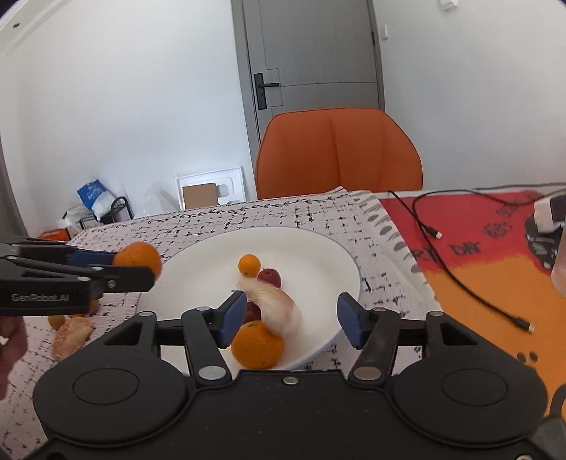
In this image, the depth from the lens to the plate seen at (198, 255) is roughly 0.292 meters.
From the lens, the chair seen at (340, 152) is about 0.744 meters away.
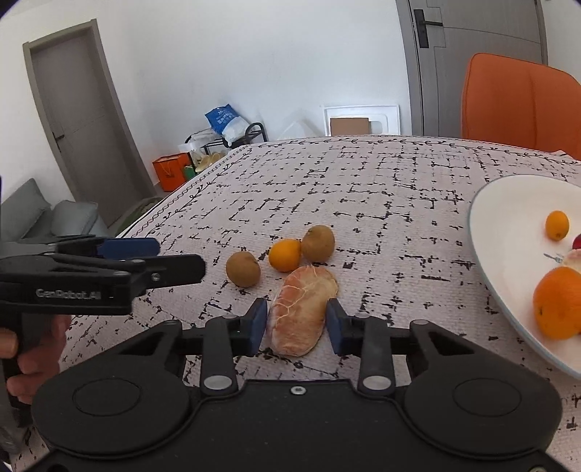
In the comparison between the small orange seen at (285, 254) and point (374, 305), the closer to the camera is point (374, 305).
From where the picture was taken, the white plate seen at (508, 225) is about 0.170 meters away.
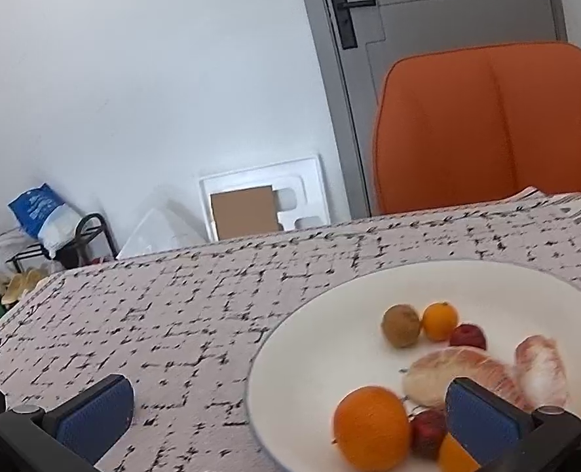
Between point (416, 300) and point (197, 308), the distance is 0.198 meters.
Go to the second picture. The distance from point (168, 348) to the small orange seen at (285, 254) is 0.135 meters.
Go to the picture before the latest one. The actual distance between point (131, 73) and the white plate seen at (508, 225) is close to 2.895 meters.
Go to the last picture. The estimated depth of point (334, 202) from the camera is 1.803 meters.
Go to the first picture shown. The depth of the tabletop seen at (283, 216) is 0.415 meters.
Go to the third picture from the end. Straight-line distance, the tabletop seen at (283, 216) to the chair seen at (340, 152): 0.421 meters.
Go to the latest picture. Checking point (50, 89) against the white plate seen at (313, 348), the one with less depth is the white plate seen at (313, 348).
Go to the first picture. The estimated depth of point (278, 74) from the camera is 1.402 meters.
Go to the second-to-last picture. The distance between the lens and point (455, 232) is 0.197 meters.
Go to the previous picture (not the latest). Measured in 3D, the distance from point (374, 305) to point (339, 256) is 0.056 meters.
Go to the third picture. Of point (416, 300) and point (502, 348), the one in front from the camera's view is point (502, 348).
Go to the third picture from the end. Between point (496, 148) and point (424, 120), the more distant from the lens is point (424, 120).
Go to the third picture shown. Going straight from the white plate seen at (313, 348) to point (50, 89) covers 1.930 meters.
